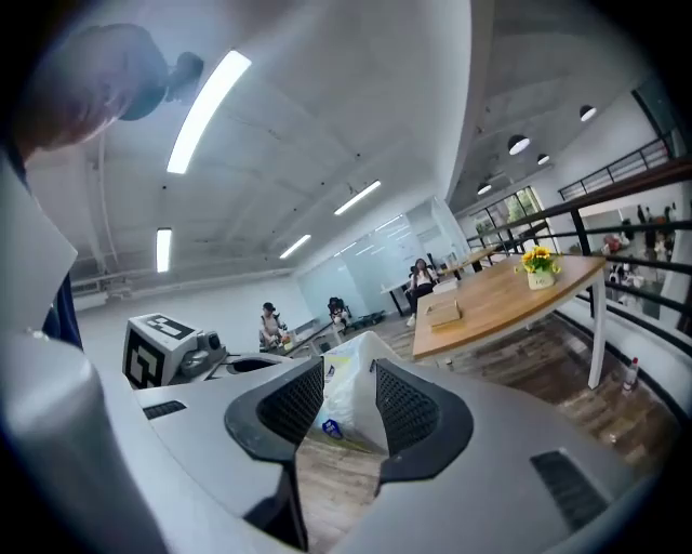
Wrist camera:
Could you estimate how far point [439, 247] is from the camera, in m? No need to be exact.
4.52 metres, roughly.

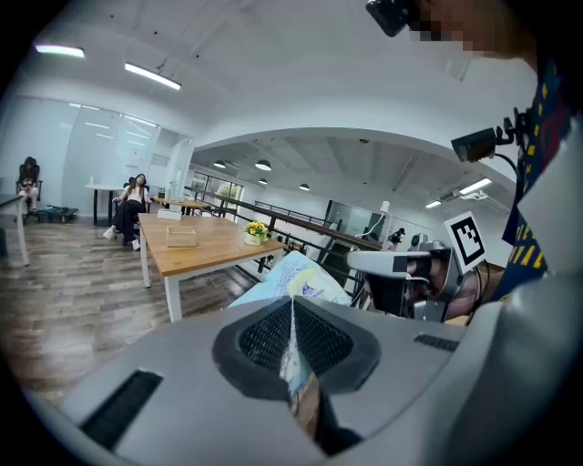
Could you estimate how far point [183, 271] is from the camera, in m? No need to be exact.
0.49 metres, roughly.

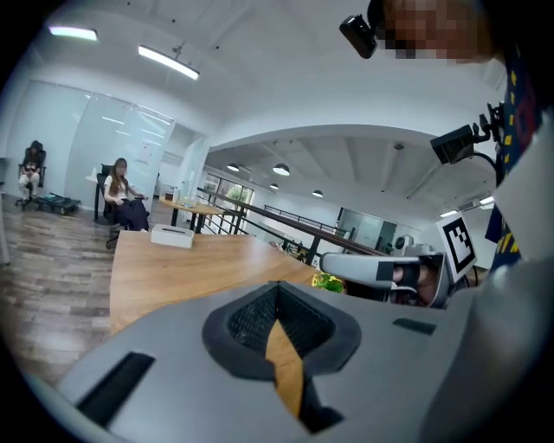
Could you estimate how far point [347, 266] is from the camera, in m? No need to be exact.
0.12 metres, roughly.

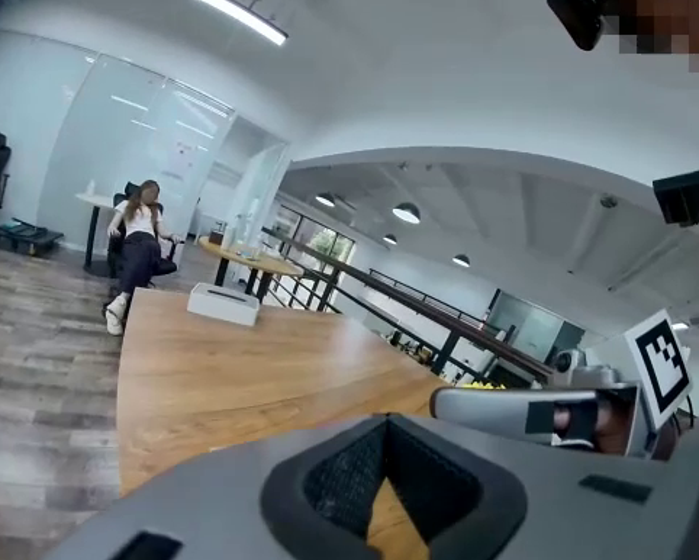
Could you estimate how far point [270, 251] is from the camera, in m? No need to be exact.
2.27 metres, roughly.

